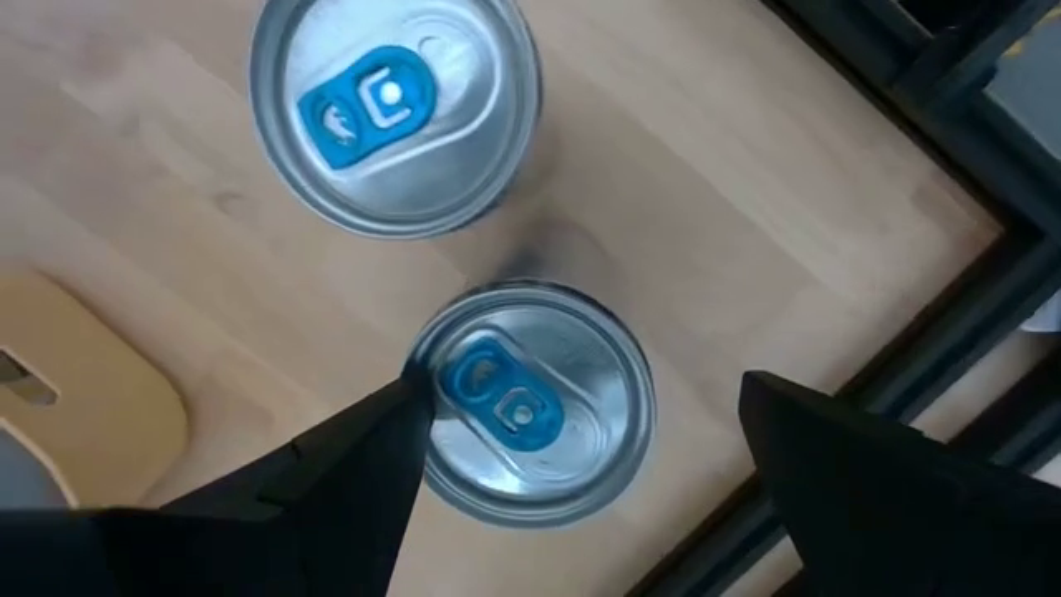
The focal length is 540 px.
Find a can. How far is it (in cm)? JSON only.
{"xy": [395, 82], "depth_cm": 9.0}
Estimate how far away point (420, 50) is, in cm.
8.9
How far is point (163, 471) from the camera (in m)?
0.24
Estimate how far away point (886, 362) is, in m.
0.23
